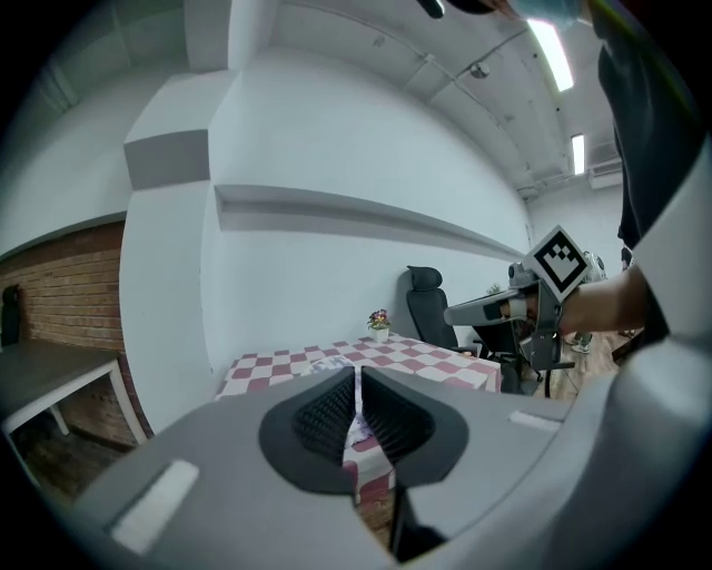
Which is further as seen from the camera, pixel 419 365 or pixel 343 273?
pixel 343 273

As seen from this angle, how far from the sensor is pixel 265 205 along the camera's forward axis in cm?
73.3

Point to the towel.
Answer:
[324, 363]

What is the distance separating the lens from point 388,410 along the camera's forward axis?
7.5 cm

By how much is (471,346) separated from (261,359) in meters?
1.157

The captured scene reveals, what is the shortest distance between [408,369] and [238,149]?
1.117m

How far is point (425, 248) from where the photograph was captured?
120.2cm

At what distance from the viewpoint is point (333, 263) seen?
2.879ft

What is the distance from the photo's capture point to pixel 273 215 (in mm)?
750

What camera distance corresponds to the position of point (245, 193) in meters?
0.617

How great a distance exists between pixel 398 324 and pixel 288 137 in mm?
1223

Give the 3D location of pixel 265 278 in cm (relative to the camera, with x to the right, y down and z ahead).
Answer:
(-41.6, -2.2, 72.4)

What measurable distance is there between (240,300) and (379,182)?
3.076ft

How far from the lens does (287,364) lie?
21.85 inches

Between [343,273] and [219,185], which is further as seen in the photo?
[343,273]

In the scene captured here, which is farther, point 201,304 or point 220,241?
point 220,241

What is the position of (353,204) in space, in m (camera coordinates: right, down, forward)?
(-0.009, -0.425, 0.844)

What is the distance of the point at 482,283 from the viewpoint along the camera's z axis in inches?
63.63
